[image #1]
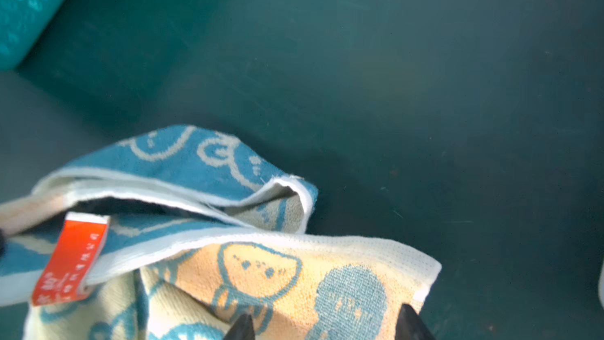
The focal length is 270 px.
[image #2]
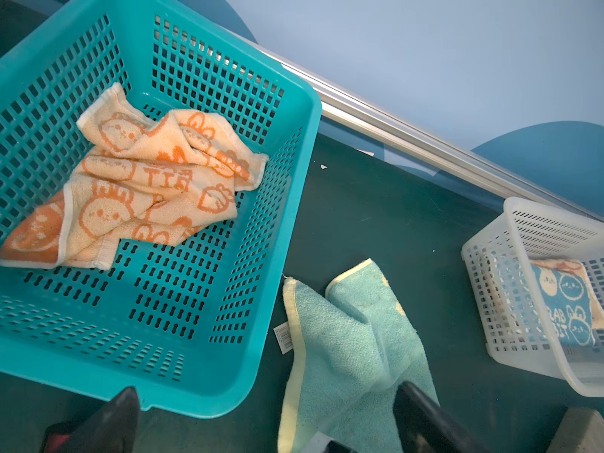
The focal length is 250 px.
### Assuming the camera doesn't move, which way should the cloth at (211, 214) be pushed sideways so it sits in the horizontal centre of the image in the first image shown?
right

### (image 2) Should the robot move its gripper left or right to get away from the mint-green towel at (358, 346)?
left

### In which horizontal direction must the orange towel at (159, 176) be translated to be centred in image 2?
right

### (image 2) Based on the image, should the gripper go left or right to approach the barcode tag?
right

